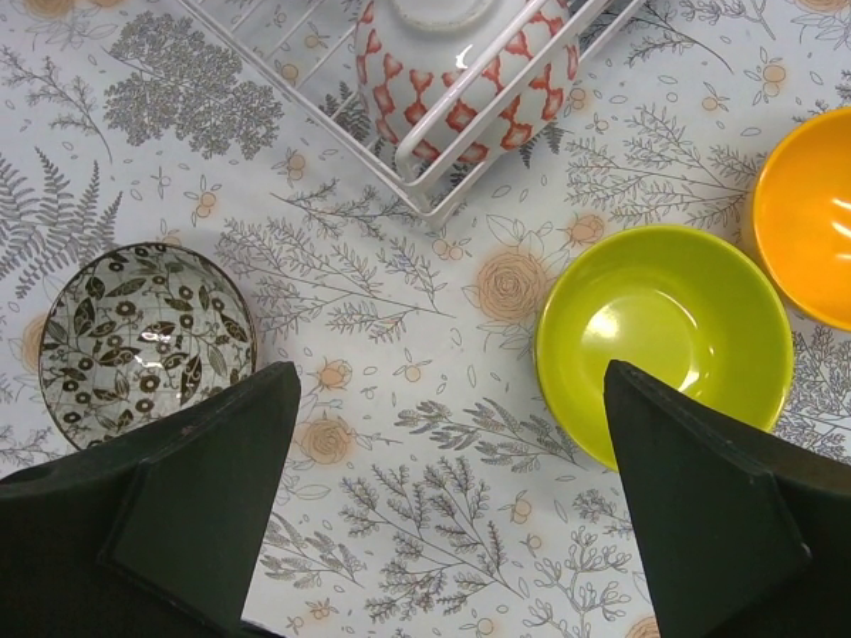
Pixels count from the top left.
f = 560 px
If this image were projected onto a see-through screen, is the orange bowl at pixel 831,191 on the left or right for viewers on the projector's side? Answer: right
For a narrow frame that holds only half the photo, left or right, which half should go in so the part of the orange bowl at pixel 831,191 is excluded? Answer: left
